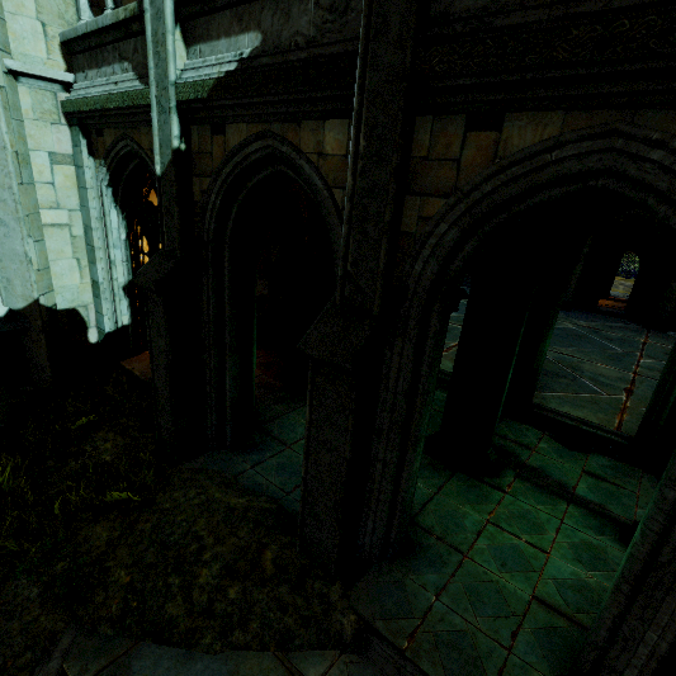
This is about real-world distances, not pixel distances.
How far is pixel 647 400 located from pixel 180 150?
1102 centimetres

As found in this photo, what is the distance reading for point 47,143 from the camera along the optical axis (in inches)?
266

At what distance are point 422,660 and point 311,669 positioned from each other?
1102 millimetres

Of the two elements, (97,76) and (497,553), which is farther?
(97,76)

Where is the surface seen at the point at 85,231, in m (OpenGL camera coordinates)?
(-4.74, 1.99, -7.49)

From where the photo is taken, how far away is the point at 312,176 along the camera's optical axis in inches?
165

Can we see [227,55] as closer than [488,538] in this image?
Yes

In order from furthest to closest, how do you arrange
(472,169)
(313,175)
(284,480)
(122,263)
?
1. (122,263)
2. (284,480)
3. (313,175)
4. (472,169)

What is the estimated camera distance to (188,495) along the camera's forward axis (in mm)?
5505

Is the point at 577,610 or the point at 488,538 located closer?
the point at 577,610

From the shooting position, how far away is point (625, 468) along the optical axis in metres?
7.30

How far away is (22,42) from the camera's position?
618 centimetres

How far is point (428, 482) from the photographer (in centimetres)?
647

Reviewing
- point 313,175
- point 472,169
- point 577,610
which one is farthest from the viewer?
point 577,610

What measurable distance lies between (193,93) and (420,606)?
6275 mm

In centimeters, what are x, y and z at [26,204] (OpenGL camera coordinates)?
(-513, 218, -655)

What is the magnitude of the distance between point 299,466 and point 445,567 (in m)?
2.60

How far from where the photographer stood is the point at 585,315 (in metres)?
17.0

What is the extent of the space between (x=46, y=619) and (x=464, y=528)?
5058 millimetres

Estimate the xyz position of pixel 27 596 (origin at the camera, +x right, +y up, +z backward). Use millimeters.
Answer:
(-3420, -2842, -4263)

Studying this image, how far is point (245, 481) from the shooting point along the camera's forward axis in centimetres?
606

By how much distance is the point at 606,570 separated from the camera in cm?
520

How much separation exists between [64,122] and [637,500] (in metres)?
11.3
